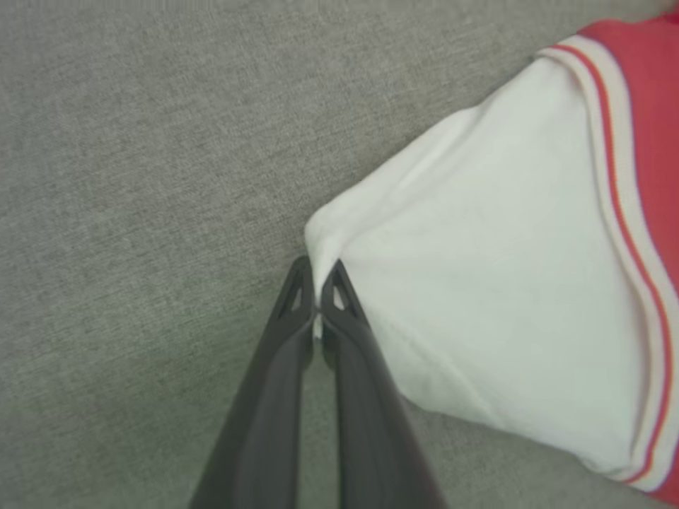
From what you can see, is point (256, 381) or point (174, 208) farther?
point (174, 208)

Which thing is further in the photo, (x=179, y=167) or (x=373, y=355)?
(x=179, y=167)

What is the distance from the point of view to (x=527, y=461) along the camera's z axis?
4.85 inches

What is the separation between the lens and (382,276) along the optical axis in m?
0.110

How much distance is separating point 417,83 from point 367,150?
0.032 meters

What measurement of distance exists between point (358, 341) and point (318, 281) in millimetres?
21

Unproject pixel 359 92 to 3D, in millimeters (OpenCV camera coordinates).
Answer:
(7, -58, 121)

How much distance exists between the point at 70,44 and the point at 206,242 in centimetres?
9.0

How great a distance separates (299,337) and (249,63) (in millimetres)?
99

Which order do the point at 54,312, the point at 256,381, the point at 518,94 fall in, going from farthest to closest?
the point at 518,94 → the point at 54,312 → the point at 256,381

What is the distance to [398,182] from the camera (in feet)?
0.369

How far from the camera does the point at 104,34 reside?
0.112 metres

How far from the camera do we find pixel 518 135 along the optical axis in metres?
0.123

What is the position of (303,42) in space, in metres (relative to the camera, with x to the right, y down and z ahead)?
(-0.013, -0.076, 0.120)

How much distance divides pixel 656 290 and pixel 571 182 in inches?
1.78

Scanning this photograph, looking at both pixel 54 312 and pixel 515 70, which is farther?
pixel 515 70

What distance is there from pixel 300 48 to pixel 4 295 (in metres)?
0.132

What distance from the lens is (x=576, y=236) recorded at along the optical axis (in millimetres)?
124

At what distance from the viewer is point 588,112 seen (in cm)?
12.6

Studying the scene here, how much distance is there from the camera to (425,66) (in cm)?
12.5

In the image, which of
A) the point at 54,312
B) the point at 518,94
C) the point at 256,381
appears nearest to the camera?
the point at 256,381

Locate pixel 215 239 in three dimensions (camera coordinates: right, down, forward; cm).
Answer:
(-4.1, -0.5, 11.1)

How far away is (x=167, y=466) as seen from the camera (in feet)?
0.347
